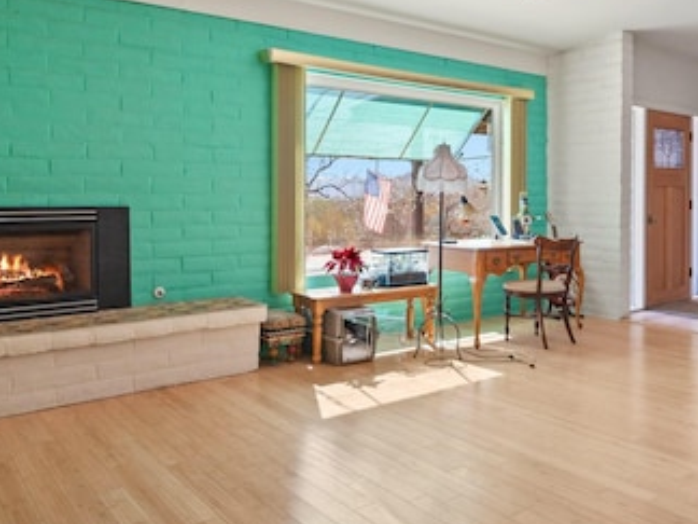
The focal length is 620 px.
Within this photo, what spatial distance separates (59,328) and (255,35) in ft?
8.26

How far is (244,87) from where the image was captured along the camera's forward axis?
4666 millimetres

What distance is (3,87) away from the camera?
3785 millimetres

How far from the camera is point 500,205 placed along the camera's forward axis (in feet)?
21.2

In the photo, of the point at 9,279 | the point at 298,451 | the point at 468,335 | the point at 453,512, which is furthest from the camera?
the point at 468,335

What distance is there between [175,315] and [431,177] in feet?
7.21

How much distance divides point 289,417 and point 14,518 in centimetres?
143

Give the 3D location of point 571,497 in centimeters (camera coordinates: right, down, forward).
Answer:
(91, 94, 265)

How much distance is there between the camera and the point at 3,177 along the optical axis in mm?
3850

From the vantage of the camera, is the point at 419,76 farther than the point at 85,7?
Yes

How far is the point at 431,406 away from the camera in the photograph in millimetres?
3773

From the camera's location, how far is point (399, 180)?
5.81 meters

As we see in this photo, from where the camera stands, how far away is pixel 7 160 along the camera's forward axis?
3.85m

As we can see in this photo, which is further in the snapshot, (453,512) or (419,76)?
(419,76)

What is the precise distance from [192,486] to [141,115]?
2.59m

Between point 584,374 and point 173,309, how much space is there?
2.86 m

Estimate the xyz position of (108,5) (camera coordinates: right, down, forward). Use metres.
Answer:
(-1.63, -1.75, 4.09)

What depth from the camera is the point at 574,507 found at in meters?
2.57

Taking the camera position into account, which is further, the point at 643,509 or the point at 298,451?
the point at 298,451

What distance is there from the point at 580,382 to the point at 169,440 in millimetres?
2616

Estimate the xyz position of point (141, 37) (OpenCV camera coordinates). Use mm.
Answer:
(-1448, -1571, 4226)

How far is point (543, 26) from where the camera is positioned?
574cm

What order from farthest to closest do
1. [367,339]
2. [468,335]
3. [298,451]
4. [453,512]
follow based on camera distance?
[468,335] > [367,339] > [298,451] > [453,512]
